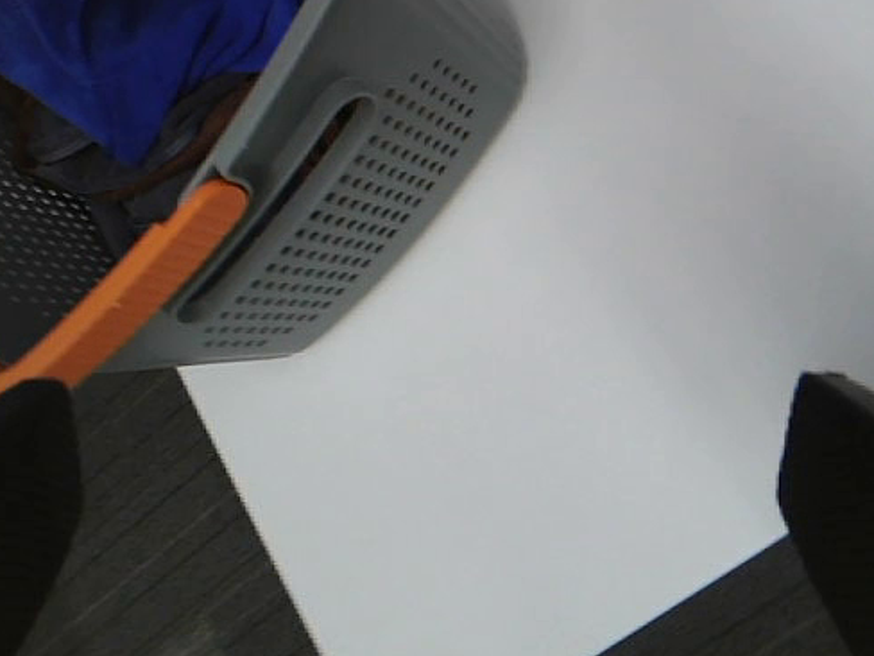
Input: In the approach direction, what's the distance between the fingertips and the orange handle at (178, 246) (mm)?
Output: about 175 mm
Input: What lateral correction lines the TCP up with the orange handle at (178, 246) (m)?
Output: 0.083 m left
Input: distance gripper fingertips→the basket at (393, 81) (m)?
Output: about 0.239 m
